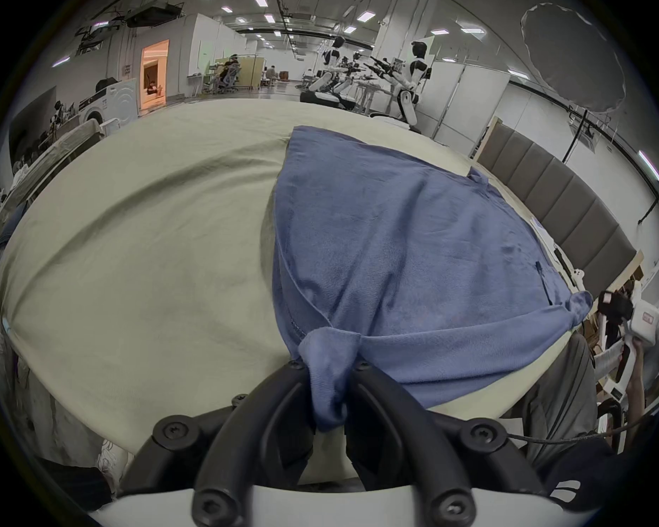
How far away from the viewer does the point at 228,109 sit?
476mm

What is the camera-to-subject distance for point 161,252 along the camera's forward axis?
11.8cm

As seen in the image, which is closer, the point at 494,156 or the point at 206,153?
the point at 206,153

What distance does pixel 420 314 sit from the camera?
13.9cm

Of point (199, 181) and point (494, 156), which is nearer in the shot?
point (199, 181)

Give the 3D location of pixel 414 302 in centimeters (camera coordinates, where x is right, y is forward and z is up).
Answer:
(6.6, 14.6, -3.1)

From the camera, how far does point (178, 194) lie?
0.158 meters

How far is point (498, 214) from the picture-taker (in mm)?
350

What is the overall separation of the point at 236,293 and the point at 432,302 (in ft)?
0.469

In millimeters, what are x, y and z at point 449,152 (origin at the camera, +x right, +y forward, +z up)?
(595, 785, 555)

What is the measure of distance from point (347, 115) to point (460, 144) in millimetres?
2666

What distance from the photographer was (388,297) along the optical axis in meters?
0.143

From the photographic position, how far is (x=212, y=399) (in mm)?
76

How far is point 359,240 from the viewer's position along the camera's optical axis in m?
0.172

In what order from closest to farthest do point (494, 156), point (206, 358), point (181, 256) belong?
point (206, 358) → point (181, 256) → point (494, 156)

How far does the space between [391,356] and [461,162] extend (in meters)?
0.956

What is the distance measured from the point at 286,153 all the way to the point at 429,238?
217 millimetres

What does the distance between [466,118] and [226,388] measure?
3542 mm

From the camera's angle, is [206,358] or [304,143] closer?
[206,358]

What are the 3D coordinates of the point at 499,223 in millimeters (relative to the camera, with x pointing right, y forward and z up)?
(327, 293, 79)

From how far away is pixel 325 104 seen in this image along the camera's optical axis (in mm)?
2855

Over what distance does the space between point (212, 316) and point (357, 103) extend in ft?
17.667

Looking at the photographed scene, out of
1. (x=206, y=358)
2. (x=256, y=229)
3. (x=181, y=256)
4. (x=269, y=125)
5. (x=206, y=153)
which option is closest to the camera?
(x=206, y=358)
